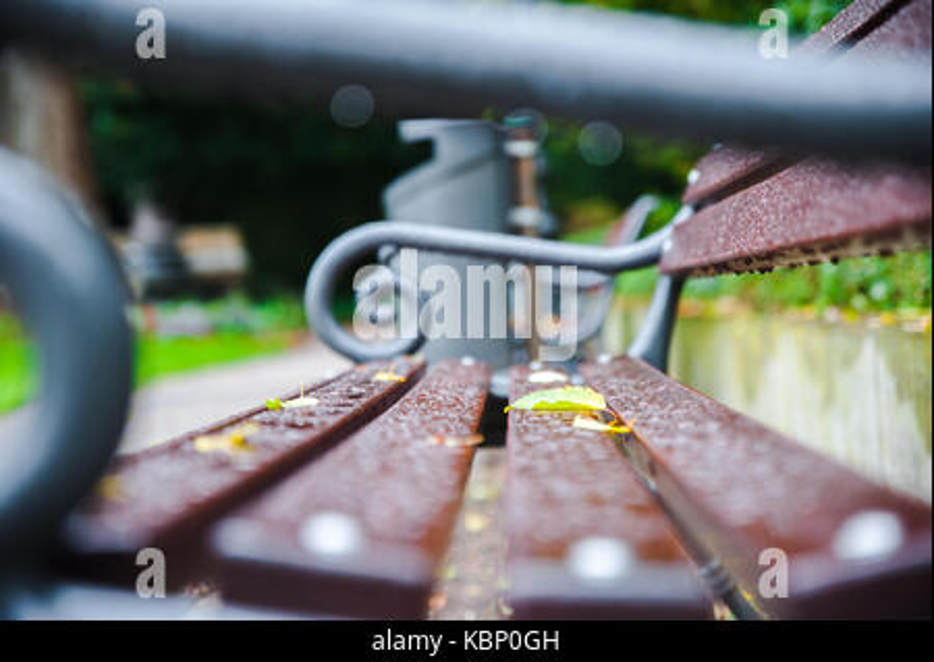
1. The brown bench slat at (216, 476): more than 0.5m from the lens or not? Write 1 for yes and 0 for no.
1
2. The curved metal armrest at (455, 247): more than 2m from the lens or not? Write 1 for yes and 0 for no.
0
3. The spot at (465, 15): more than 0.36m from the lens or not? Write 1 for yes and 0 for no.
1
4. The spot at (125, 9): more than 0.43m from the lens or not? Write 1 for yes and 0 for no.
1
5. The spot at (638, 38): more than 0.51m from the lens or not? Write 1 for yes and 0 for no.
1
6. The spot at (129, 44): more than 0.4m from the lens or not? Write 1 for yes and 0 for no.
1
